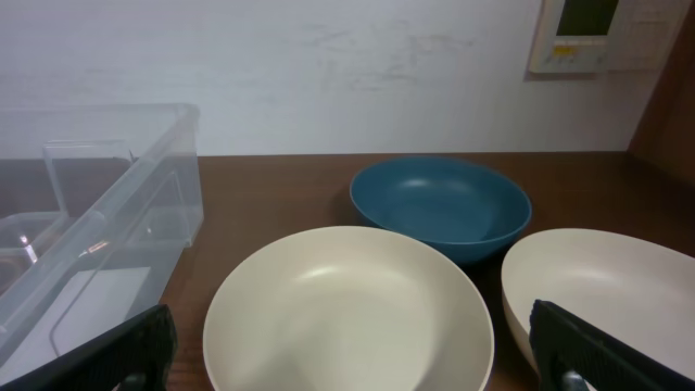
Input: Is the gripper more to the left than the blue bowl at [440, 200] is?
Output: Yep.
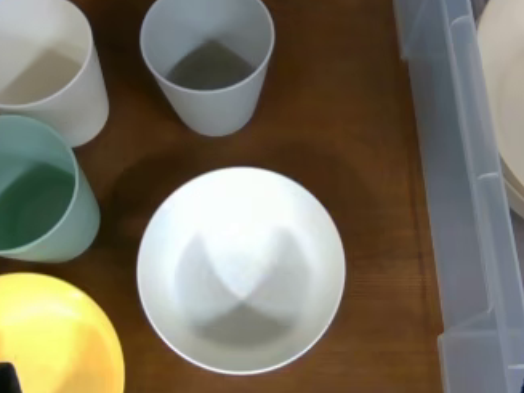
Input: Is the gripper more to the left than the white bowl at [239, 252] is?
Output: Nope.
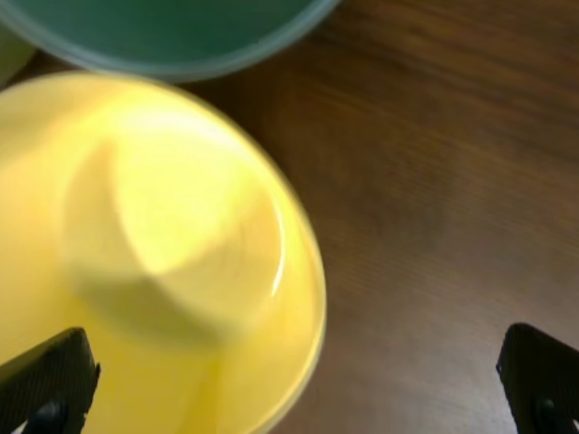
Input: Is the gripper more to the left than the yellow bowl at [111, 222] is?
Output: Nope.
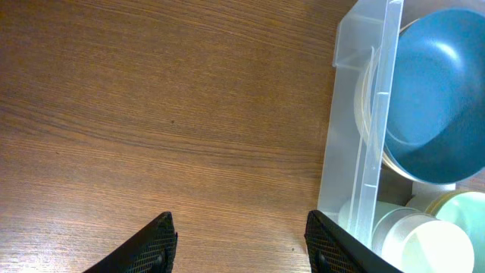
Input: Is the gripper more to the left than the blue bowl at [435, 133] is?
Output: Yep.
